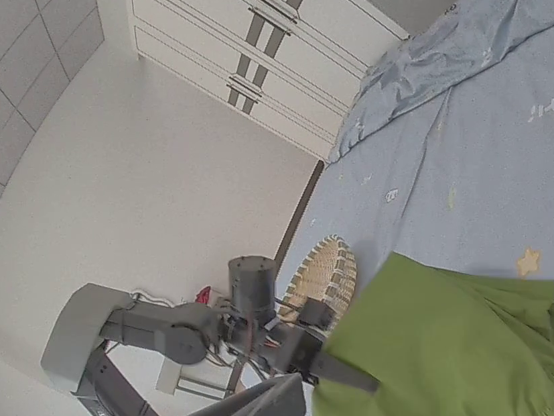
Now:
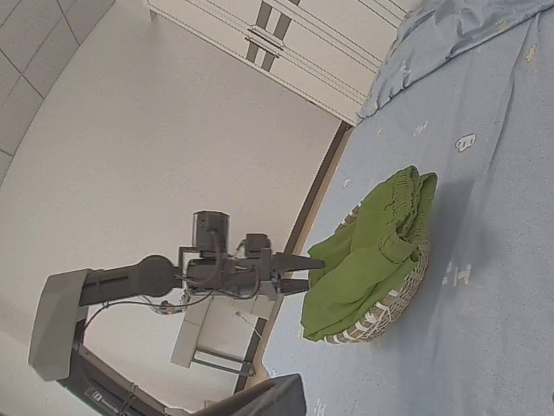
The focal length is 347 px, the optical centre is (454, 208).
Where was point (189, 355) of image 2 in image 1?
[174, 383]
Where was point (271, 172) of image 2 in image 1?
[252, 207]
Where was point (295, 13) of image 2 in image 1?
[271, 65]
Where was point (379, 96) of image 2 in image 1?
[341, 146]
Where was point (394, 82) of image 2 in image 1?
[352, 135]
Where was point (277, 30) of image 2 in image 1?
[256, 79]
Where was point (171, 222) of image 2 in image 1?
[156, 252]
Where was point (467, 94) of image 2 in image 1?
[398, 153]
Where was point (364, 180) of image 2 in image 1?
[325, 221]
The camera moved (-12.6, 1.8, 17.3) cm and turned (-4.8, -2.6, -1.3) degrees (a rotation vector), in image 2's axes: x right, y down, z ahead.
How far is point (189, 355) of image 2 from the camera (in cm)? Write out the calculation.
Same point in image 1: (174, 383)
Lens distortion: too large to triangulate
Estimated depth: about 248.3 cm
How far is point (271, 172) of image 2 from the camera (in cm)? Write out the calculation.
Same point in image 1: (252, 207)
Lens distortion: too large to triangulate
Estimated depth: about 293.5 cm
